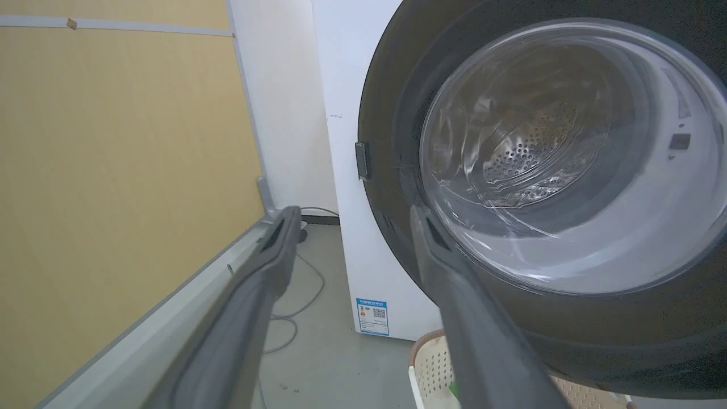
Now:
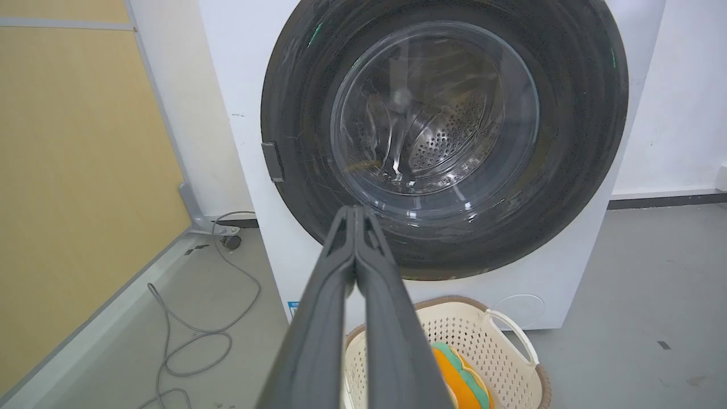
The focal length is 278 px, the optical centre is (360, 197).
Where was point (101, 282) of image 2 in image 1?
[189, 259]
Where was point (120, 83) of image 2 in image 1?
[217, 84]
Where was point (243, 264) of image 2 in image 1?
[309, 257]
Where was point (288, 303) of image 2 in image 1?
[357, 300]
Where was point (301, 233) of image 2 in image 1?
[378, 233]
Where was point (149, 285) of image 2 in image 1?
[228, 266]
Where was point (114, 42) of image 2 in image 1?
[215, 47]
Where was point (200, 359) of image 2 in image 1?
[269, 341]
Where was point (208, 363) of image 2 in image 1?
[276, 346]
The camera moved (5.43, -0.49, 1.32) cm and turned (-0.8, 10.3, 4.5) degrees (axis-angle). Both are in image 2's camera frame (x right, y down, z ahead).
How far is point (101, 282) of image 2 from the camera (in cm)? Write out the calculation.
In image 1: (189, 259)
Lens distortion: too large to triangulate
Depth ~ 73.9 cm
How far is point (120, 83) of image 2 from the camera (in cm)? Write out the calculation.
In image 1: (217, 84)
Lens distortion: too large to triangulate
Depth ~ 81.1 cm
